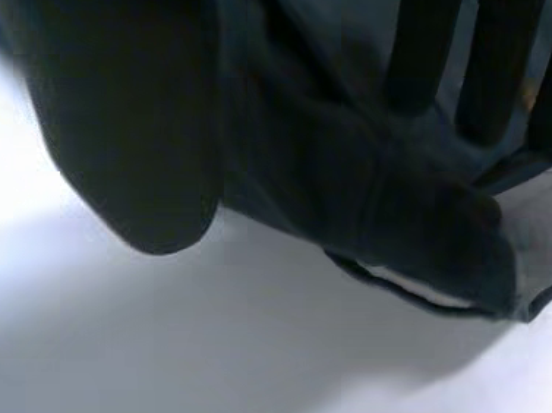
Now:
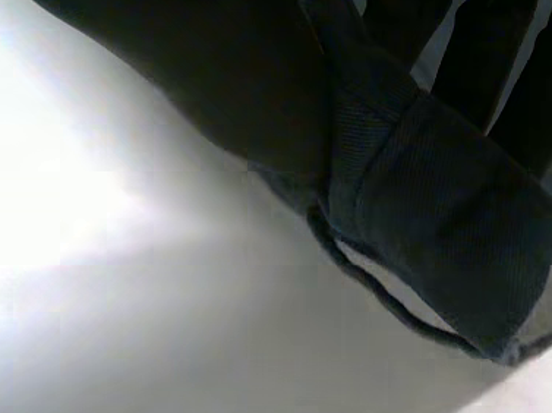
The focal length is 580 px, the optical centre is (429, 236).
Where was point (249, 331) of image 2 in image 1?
[296, 267]
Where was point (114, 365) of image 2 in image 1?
[169, 300]
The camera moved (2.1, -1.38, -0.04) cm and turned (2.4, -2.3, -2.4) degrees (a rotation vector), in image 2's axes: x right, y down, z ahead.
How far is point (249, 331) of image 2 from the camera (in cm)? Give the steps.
In image 1: (296, 267)
Lens distortion: small
With the camera's turn undone = (296, 267) rotated by (-2.4, 2.3, 2.4) degrees = (318, 286)
Disparity in x = 318 − 249 = 69 px
Pixels from centre = 318 − 429 = -111 px
Depth = (focal length × move right − pixels from centre × move ahead) / disparity = (580 × 2.1 − (-111) × (-0.04)) / 69 = (1218 − 4.44) / 69 = 1213.56 / 69 = 17.6 cm
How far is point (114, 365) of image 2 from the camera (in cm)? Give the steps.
In image 1: (169, 300)
Lens distortion: small
With the camera's turn undone = (169, 300) rotated by (-2.4, 2.3, 2.4) degrees = (192, 313)
Disparity in x = 192 − 114 = 78 px
Pixels from centre = 192 − 429 = -237 px
Depth = (focal length × move right − pixels from centre × move ahead) / disparity = (580 × 2.1 − (-237) × (-0.04)) / 78 = (1218 − 9.48) / 78 = 1208.52 / 78 = 15.5 cm
